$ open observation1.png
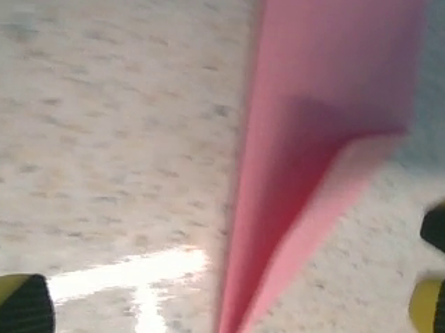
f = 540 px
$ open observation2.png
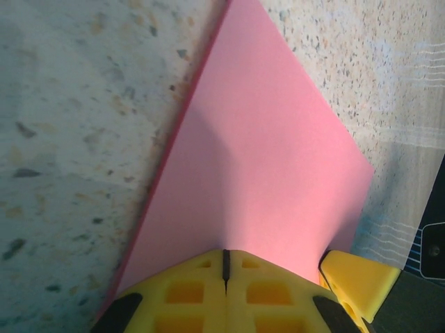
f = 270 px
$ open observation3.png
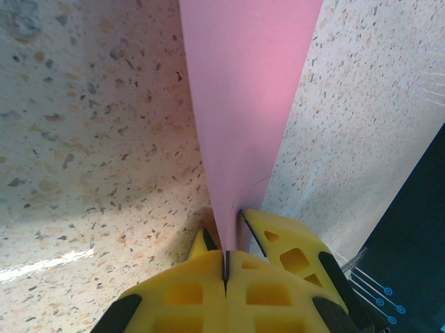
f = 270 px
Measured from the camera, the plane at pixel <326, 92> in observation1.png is twenty-two centimetres away.
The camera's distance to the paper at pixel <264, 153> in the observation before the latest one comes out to ten centimetres.
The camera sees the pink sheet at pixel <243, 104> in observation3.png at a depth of eleven centimetres.
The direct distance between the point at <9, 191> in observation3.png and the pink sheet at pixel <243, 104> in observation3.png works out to nine centimetres.
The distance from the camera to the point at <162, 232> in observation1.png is nineteen centimetres.
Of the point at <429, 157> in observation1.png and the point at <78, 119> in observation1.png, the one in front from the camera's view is the point at <78, 119> in observation1.png.
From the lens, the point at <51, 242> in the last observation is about nine centimetres away.
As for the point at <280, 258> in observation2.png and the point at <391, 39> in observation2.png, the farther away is the point at <391, 39> in observation2.png.
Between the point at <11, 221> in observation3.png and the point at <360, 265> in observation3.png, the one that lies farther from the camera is the point at <360, 265> in observation3.png.
